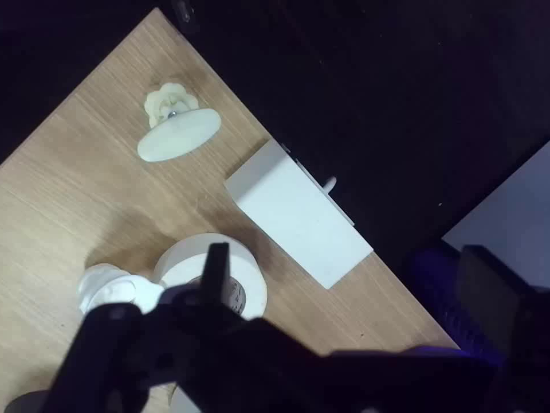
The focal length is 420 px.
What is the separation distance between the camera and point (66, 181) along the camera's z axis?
1.471ft

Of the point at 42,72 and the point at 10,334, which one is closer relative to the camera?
the point at 10,334

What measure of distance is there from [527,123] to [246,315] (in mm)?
1493

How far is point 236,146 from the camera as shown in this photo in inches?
19.21

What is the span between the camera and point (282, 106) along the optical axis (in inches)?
53.27

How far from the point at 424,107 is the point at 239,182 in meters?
1.169

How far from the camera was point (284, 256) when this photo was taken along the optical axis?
0.565 metres

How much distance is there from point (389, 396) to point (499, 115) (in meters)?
1.678

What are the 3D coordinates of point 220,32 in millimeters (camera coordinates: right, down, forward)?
(-160, -508, 1229)

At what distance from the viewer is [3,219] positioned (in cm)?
44.5

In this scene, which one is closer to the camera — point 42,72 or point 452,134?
point 42,72

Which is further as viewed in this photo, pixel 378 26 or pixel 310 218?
pixel 378 26

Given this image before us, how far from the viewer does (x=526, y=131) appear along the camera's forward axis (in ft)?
5.162

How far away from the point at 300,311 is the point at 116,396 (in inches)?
21.39

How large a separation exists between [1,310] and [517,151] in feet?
5.547

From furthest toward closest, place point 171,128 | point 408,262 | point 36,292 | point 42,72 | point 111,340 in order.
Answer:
point 408,262 → point 42,72 → point 36,292 → point 171,128 → point 111,340

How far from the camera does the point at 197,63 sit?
0.437m

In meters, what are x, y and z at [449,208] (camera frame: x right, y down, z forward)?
(0.670, 0.008, 1.628)

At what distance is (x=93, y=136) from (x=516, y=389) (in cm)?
44.3

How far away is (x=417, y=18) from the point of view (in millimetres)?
1327

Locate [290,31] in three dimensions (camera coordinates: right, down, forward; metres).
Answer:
(0.045, -0.524, 1.268)

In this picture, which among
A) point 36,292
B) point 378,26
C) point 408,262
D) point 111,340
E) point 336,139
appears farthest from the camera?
point 408,262

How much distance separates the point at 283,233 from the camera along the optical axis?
1.575 ft
